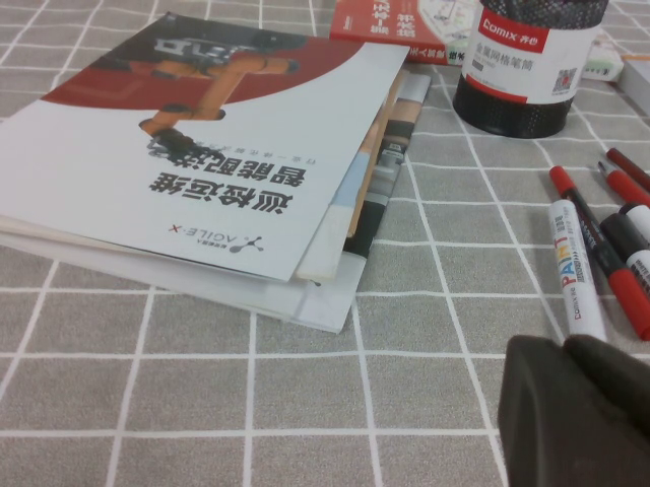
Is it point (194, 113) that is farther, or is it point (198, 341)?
point (194, 113)

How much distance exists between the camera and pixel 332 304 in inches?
11.45

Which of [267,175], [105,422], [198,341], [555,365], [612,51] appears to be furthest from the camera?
[612,51]

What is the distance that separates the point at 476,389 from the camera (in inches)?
10.36

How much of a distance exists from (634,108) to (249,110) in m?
0.298

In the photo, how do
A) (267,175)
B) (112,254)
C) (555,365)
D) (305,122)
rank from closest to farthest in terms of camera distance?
(555,365), (112,254), (267,175), (305,122)

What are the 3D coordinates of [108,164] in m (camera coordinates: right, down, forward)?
(-0.117, -0.048, 0.343)

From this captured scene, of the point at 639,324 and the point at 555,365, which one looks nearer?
the point at 555,365

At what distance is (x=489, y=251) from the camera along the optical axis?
0.335m

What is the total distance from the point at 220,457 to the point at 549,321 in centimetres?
16.7

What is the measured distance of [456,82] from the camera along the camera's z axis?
0.491 meters

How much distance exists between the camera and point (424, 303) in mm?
300

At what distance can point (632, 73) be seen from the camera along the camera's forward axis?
49.0cm

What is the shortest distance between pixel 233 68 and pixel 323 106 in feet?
0.276

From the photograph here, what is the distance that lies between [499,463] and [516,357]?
0.145 meters

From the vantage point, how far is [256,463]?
23.0cm

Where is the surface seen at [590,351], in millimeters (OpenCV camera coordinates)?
(45, 17, 103)

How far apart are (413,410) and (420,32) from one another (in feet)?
1.208

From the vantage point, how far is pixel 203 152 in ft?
1.174

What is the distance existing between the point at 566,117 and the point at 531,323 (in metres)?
0.208

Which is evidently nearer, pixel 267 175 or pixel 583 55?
pixel 267 175

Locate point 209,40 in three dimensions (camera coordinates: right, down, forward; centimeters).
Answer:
(-8.5, -16.7, 48.6)

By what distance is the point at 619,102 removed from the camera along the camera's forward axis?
18.99 inches
